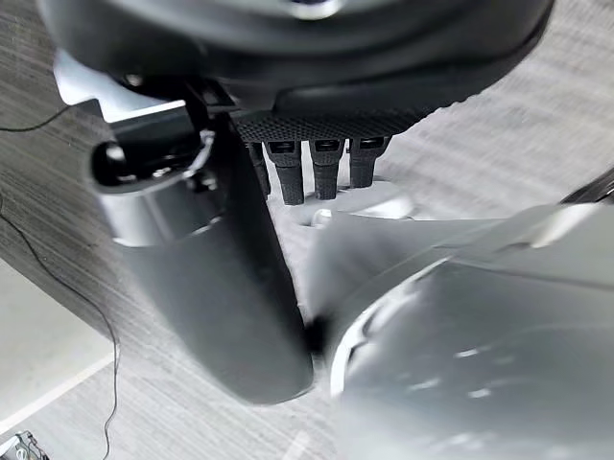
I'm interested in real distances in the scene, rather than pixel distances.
Prompt: Measure how far the spot at pixel <107, 260> and the spot at pixel <255, 238> are from each other. Roughly is fine.
Response: 1210 mm

Prompt: Would the spot at pixel <435, 215> be farther from the viewpoint than the spot at pixel <107, 260>? True or false?
Response: False

Prompt: The spot at pixel <603, 81> — depth? Roughly is fine.
Response: 448 mm

